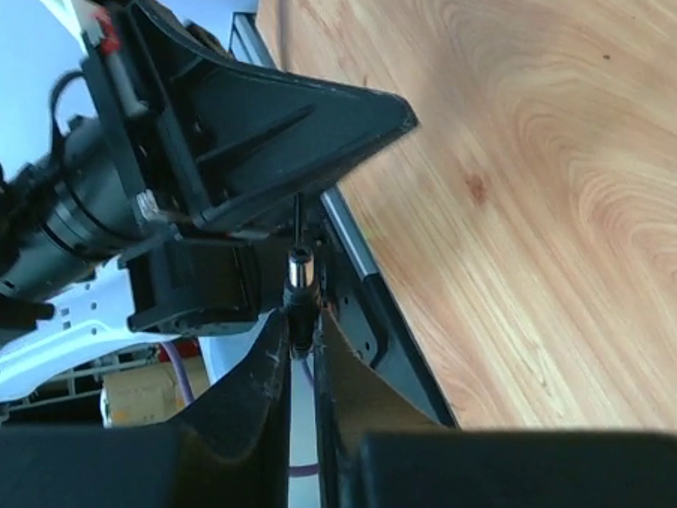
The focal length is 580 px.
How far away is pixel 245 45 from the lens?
600 mm

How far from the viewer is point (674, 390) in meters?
0.22

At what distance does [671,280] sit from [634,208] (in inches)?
1.16

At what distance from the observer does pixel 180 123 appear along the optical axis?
211mm

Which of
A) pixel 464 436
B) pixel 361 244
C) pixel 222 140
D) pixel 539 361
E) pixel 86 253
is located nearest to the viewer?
pixel 464 436

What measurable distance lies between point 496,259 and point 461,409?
98mm

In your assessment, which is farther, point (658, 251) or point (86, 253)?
point (86, 253)

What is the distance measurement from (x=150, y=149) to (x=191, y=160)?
0.76 inches

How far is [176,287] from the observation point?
387 millimetres

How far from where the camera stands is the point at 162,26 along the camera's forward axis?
21.8 centimetres

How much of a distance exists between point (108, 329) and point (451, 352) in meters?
0.24

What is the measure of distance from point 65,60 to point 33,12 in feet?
0.19

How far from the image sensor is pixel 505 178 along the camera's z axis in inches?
11.19

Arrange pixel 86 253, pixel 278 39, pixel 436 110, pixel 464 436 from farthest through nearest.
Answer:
pixel 278 39, pixel 436 110, pixel 86 253, pixel 464 436

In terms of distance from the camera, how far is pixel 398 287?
0.39 metres

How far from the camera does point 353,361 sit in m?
0.10

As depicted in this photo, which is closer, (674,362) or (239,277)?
(674,362)

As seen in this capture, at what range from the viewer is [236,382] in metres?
0.09

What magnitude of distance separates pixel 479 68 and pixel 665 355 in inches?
6.11

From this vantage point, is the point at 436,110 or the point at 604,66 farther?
the point at 436,110

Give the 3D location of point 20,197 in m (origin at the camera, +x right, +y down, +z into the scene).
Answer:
(-0.138, -0.024, 0.243)

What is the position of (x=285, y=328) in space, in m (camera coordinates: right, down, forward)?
(-0.011, 0.016, 0.124)

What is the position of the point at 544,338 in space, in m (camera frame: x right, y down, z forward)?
(0.095, 0.039, 0.275)
